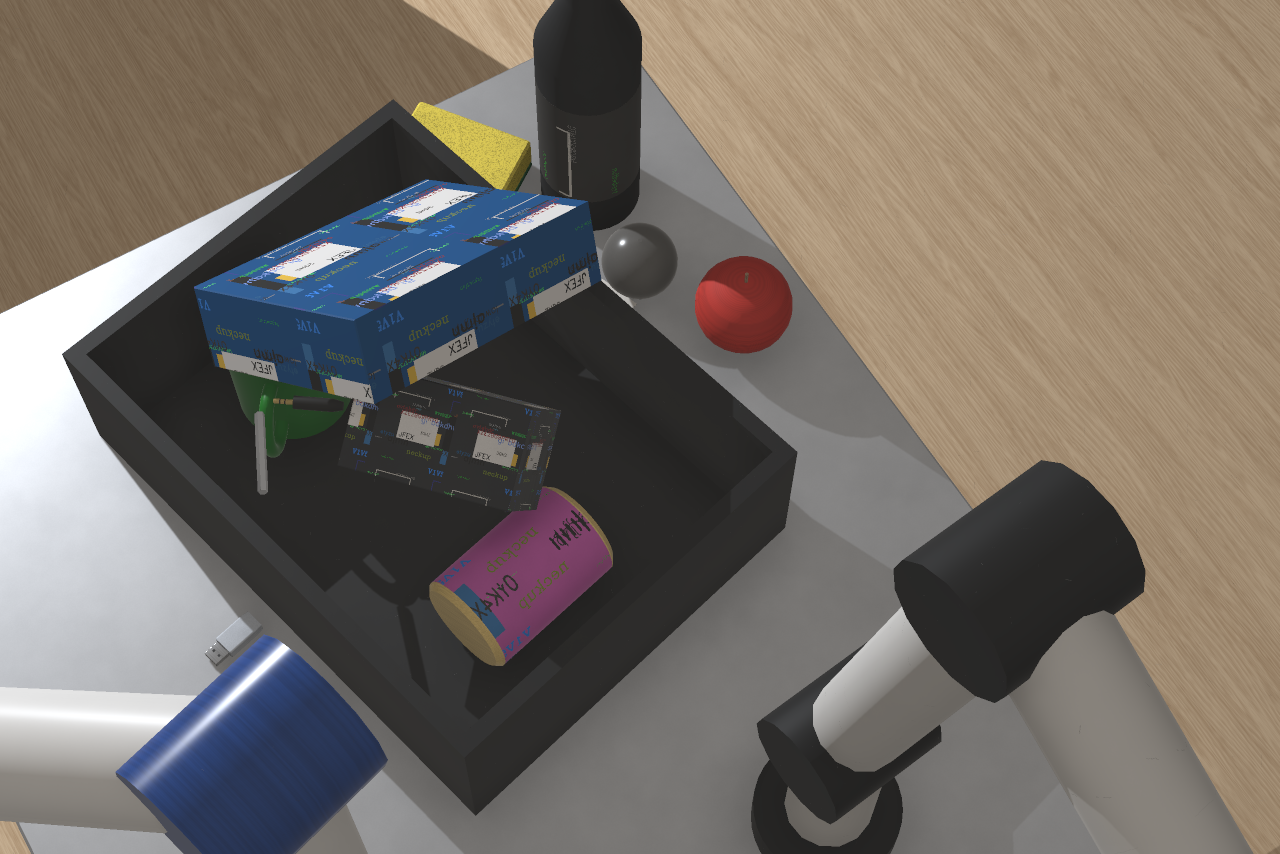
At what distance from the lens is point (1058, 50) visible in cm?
250.1

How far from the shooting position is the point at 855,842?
4.599ft

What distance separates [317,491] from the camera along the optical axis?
1548 millimetres

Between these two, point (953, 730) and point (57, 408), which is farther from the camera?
point (57, 408)

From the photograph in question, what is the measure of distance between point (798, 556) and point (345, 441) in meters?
0.336

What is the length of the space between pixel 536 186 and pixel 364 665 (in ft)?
1.494

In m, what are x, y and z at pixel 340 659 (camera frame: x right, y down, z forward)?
(-0.198, 0.154, 1.435)

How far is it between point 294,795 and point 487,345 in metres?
0.718

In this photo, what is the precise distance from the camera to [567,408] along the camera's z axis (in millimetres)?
1580

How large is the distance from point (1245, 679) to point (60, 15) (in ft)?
4.949

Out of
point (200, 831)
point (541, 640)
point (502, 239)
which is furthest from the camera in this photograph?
point (541, 640)

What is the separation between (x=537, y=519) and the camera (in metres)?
1.459

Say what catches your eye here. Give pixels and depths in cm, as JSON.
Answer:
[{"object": "plug", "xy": [313, 403], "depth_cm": 148.1}, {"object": "ball", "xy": [639, 260], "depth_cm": 158.1}]

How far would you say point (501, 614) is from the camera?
1433mm

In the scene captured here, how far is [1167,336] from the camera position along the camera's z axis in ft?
7.635

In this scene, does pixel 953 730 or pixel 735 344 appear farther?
pixel 735 344

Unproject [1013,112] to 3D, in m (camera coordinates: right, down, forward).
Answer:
(0.424, -0.357, 2.460)

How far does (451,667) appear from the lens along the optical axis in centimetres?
148.7
